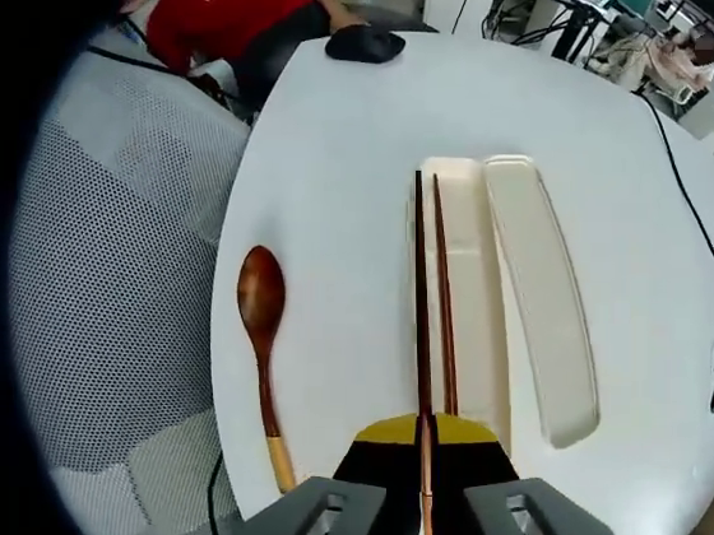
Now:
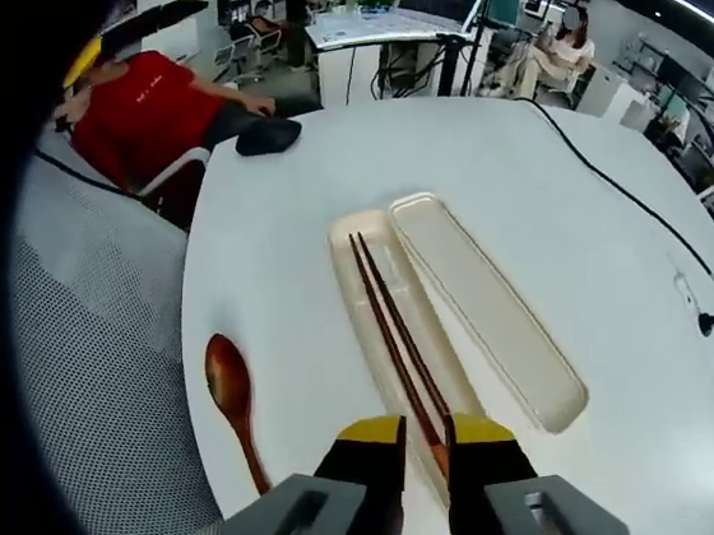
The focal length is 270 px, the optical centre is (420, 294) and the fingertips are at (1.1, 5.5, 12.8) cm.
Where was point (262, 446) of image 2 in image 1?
[279, 378]
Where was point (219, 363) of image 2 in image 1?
[256, 277]
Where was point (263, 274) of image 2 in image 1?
[326, 190]
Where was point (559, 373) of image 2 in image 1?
[583, 391]
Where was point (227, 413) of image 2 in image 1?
[251, 331]
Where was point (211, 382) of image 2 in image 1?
[241, 295]
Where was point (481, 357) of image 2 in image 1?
[525, 350]
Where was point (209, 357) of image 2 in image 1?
[246, 268]
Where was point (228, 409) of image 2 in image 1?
[253, 327]
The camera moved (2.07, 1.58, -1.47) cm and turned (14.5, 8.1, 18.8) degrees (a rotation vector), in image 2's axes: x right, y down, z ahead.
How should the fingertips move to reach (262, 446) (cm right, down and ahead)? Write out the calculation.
Match in image 1: (279, 378)
Lens distortion: too large to triangulate
Depth ≈ 14.2 cm
Right of the camera ≈ -11.0 cm
Down from the camera ≈ 10.6 cm
From the fingertips = (right, down, depth) - fingertips = (-11.0, 10.6, 14.2) - (1.1, 5.5, 12.8) = (-12.1, 5.1, 1.4) cm
Between the fingers? no
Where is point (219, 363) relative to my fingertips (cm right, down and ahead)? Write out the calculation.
Match in image 1: (256, 277)
Lens distortion: too large to triangulate
Depth ≈ 14.9 cm
Right of the camera ≈ -14.4 cm
Down from the camera ≈ 5.0 cm
From the fingertips = (right, down, depth) - fingertips = (-14.4, 5.0, 14.9) - (1.1, 5.5, 12.8) = (-15.5, -0.5, 2.1) cm
Between the fingers? no
